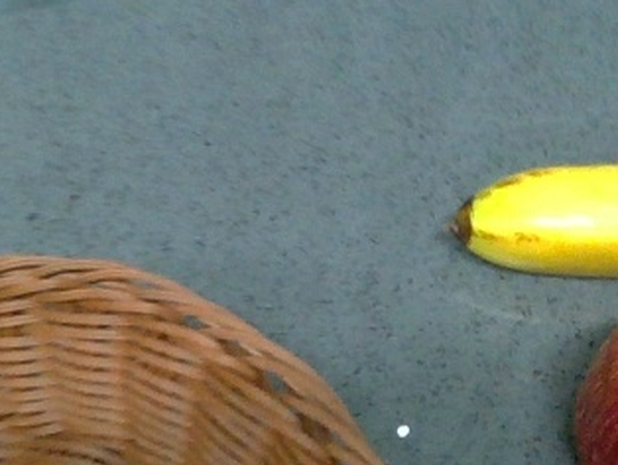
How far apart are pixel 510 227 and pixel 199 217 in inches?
4.69

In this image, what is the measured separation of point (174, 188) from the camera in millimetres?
326

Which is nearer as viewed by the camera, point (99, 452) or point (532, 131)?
point (99, 452)

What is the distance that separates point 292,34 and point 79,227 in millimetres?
151

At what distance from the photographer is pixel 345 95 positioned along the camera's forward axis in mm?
366

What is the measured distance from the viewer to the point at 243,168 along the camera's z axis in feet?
1.10

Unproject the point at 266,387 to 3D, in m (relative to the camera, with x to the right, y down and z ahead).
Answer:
(-0.011, 0.041, 0.206)

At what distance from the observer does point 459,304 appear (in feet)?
0.98

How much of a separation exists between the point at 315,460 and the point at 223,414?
3.3cm

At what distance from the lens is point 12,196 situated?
0.32m

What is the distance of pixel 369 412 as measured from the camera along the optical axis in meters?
0.27

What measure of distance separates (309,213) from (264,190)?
0.072 ft

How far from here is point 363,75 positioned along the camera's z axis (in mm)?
374

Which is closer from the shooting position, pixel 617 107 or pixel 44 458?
pixel 44 458

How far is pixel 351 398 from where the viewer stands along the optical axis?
0.27 metres

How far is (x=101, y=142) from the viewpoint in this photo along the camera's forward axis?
340 millimetres

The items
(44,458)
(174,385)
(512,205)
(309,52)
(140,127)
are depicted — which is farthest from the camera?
(309,52)

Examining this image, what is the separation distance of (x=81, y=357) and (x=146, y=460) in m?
0.04

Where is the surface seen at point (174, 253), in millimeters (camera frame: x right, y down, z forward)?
(-53, 8, 305)

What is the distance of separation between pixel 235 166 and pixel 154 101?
0.06 m

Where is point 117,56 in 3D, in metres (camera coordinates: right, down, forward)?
(-0.094, -0.086, 0.376)

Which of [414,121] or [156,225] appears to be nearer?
[156,225]

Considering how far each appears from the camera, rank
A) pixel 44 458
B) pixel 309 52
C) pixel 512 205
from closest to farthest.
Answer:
1. pixel 44 458
2. pixel 512 205
3. pixel 309 52
